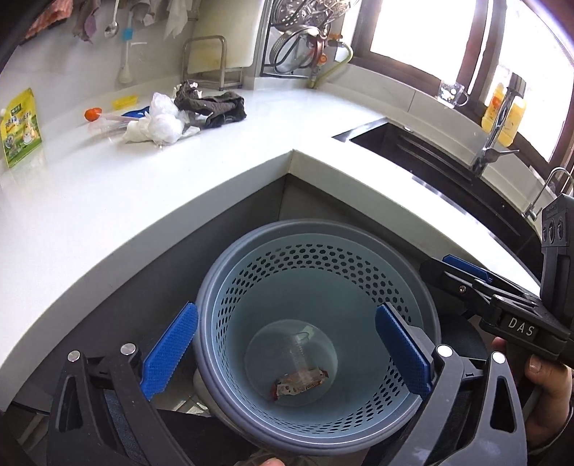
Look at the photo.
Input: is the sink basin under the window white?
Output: No, it's dark, close to black.
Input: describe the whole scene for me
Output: A white kitchen counter bends around a corner, with crumpled bags and cloth on top and a dark sink below a window on the right. A round blue-grey bin with perforated sides sits open below the corner, with a wrapper and a clear item inside. Black gripper parts with blue pads show along the bottom and right, and part of a hand is visible at the right edge.
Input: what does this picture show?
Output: A kitchen corner with a white counter and an open perforated bin below it, seen past black gripper fingers with blue pads.
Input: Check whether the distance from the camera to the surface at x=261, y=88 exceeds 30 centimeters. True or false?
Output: true
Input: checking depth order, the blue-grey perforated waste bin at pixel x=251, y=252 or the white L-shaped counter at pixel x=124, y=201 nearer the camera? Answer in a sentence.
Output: That would be the white L-shaped counter.
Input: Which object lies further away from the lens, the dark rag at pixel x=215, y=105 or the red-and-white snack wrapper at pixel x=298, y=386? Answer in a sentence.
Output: The red-and-white snack wrapper is further away.
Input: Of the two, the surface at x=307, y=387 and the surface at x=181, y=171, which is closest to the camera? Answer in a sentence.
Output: I'd say the surface at x=181, y=171.
